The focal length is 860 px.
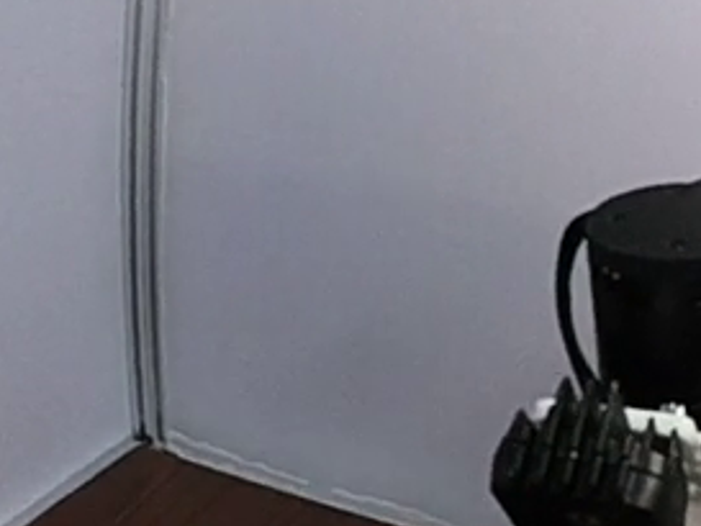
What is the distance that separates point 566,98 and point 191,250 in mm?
425

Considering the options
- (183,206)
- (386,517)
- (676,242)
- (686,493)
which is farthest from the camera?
(183,206)

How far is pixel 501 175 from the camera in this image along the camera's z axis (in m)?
0.739

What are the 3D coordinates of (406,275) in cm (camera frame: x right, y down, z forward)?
(5.3, 1.2, 80.2)

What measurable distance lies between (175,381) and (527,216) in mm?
453

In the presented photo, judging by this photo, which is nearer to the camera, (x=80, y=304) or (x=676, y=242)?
(x=676, y=242)

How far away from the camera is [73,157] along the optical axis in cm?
82.3

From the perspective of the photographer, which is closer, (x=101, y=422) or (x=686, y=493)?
(x=686, y=493)

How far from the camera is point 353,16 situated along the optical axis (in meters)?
0.768

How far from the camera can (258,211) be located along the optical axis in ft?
2.824

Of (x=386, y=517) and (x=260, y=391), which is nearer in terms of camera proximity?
(x=386, y=517)

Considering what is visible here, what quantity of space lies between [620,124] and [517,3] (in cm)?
13.5

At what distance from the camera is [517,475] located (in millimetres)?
158

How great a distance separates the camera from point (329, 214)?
0.824 meters

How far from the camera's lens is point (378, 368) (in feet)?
2.750

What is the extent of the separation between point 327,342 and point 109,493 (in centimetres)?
27.3

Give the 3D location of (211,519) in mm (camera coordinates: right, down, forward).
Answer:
(-139, 243, 807)

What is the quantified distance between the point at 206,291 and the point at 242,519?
24.4 centimetres

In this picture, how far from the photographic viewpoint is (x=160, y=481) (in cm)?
87.0

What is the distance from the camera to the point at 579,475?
15.5cm

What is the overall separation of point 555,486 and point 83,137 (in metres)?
0.759

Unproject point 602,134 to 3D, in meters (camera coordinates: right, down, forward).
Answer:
(0.206, -0.108, 0.690)

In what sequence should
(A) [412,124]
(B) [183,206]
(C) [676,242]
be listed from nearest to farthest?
(C) [676,242], (A) [412,124], (B) [183,206]
